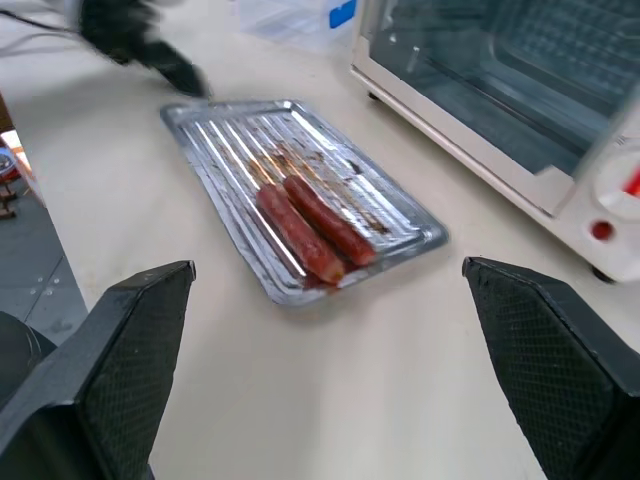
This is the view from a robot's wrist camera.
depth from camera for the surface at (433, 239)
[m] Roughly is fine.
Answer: Approx. 0.29 m.
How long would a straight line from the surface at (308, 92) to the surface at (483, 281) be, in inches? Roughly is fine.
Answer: Approx. 16 in.
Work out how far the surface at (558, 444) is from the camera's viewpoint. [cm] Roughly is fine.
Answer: Approx. 7 cm.
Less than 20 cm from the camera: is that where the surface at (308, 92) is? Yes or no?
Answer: No.
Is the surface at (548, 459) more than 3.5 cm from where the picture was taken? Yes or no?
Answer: Yes.
